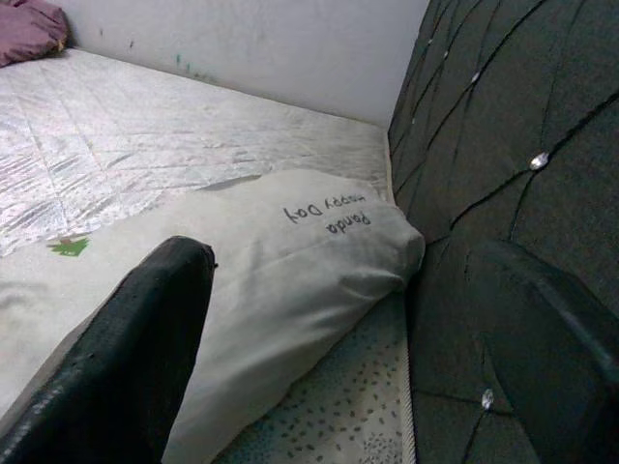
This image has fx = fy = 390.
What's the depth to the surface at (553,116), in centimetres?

36.1 centimetres.

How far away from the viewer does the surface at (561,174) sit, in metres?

0.325 metres.

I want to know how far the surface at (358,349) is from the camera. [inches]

22.1 inches.

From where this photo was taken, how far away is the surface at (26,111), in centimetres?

98.6 centimetres.

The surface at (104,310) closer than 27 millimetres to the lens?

No.

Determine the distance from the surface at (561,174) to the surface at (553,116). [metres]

0.070 metres.

